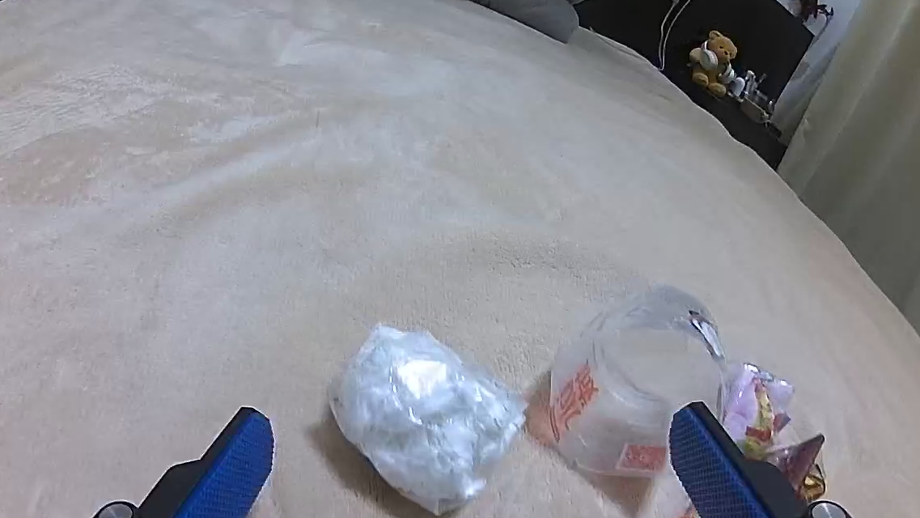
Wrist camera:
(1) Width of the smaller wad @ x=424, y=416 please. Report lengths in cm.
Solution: 5.6 cm
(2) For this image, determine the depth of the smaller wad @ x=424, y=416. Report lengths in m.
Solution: 0.142 m
